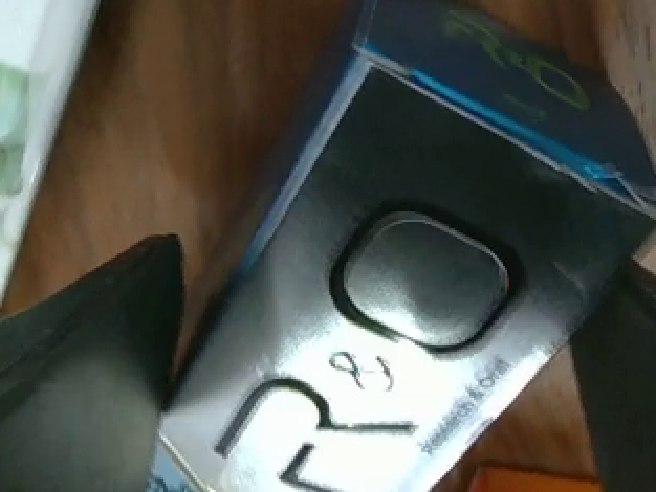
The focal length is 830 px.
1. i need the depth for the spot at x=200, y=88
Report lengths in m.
0.150 meters
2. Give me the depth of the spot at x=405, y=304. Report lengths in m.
0.118 meters
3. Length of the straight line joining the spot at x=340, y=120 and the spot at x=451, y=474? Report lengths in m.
0.122 meters
